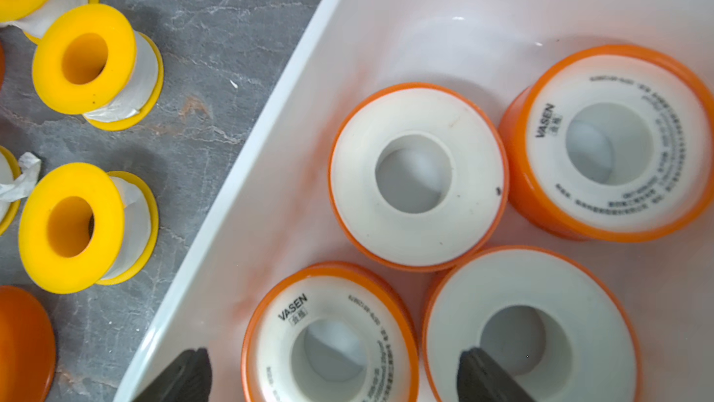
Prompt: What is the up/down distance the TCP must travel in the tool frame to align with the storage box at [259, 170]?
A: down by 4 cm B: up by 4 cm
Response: B: up by 4 cm

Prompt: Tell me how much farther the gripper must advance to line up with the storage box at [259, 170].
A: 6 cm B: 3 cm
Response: B: 3 cm

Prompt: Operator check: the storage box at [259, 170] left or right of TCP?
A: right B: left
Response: B: left

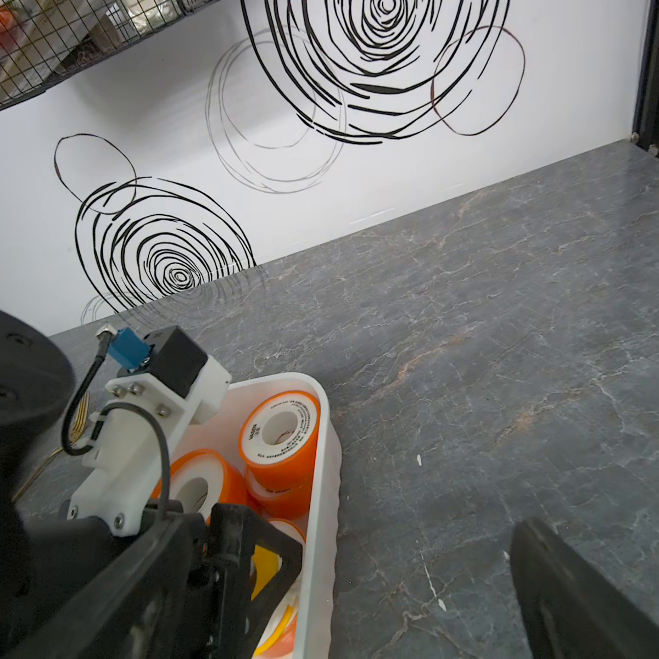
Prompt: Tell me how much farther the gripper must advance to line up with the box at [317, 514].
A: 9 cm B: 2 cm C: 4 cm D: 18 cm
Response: A: 9 cm

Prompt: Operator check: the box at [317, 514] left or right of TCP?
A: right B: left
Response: B: left

